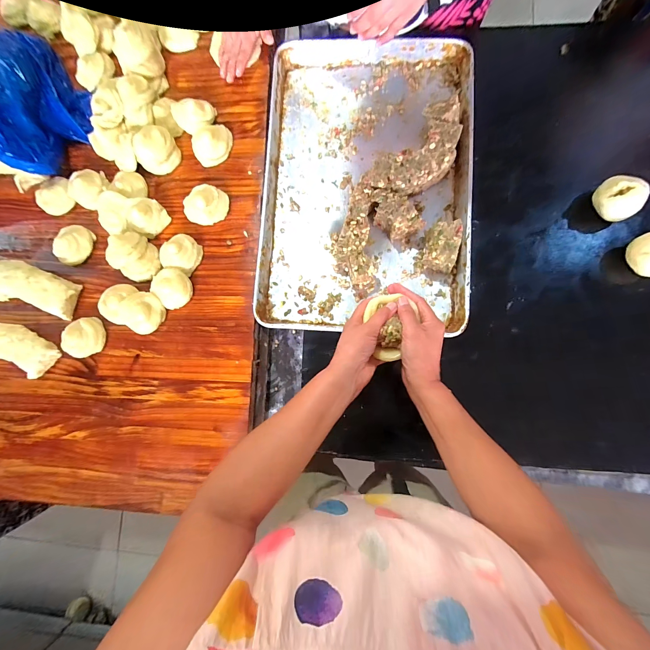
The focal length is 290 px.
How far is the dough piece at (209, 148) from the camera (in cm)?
59.7
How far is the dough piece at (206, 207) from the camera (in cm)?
58.3
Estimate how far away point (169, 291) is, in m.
0.554
